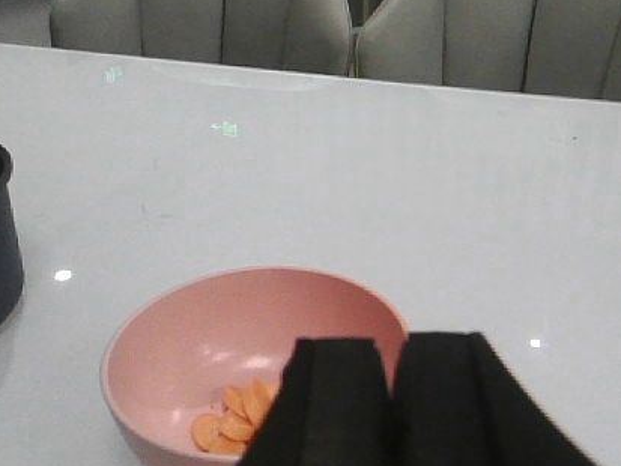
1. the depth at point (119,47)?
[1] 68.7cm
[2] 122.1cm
2
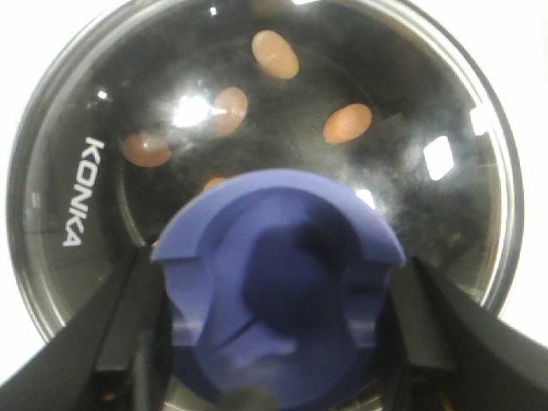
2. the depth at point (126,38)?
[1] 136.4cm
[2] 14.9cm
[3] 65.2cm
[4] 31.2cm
2
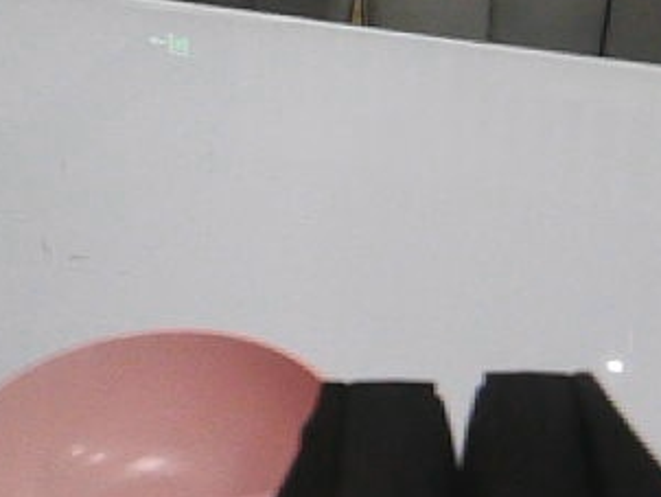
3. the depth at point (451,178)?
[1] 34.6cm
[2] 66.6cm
2
